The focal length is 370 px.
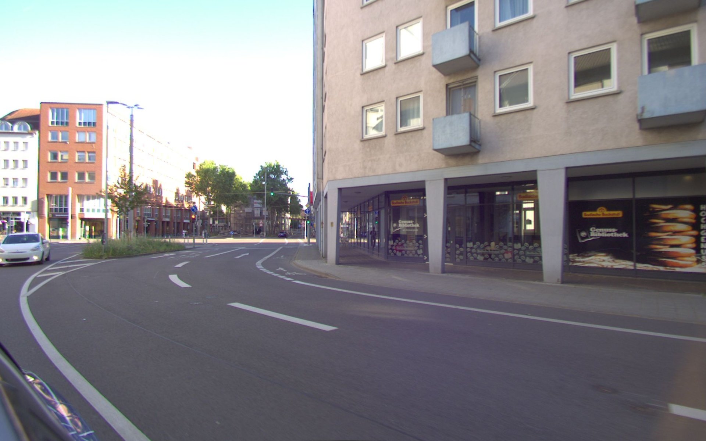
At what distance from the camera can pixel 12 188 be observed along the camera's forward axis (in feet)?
198

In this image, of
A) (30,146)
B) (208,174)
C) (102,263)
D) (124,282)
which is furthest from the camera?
(208,174)

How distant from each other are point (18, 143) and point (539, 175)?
7758cm

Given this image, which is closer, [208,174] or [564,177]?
[564,177]

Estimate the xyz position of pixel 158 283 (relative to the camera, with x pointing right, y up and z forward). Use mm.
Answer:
(-5633, -1865, 10930)

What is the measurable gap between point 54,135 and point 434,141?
236ft

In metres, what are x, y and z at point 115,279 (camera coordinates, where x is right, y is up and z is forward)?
(-7.49, -1.90, 11.85)

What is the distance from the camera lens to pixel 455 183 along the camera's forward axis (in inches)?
604

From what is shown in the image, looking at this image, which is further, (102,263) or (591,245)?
(102,263)

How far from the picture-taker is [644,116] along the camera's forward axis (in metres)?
8.93

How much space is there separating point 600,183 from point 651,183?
138 cm

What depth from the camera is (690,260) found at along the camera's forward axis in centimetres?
1124

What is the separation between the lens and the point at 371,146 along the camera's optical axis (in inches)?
599

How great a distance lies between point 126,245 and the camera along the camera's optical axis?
23391 millimetres

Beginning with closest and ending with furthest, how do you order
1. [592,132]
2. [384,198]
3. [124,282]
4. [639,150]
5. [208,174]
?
1. [639,150]
2. [592,132]
3. [124,282]
4. [384,198]
5. [208,174]

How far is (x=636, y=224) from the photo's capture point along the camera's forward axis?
473 inches

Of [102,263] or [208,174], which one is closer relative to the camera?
[102,263]

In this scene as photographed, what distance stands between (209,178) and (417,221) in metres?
64.7

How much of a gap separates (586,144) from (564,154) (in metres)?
0.59

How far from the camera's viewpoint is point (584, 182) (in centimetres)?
1302

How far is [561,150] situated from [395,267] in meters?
7.37

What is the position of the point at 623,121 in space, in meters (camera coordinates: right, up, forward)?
(7.47, 2.56, 9.93)

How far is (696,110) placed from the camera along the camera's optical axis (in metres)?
8.52
